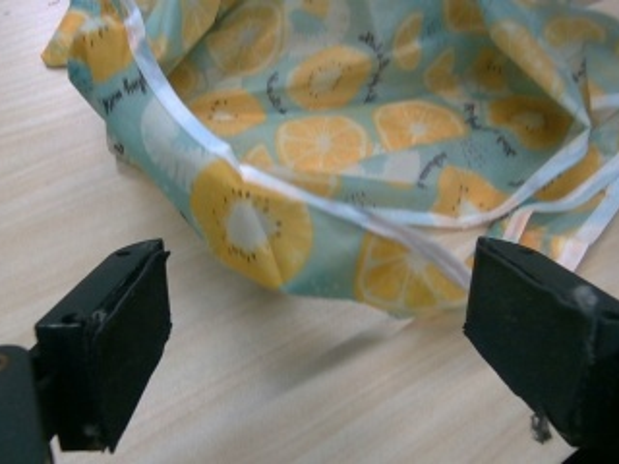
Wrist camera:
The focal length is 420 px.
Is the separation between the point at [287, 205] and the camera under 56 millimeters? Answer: Nope.
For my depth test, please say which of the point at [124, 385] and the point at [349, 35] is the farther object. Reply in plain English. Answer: I think the point at [349, 35].
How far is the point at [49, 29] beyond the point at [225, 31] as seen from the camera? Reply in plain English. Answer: Close to 42 millimeters.
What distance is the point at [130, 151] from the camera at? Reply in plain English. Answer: It's roughly 153 millimeters from the lens.
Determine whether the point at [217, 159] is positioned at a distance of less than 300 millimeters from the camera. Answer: Yep.
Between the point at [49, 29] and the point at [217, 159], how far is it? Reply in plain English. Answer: About 247 millimeters.
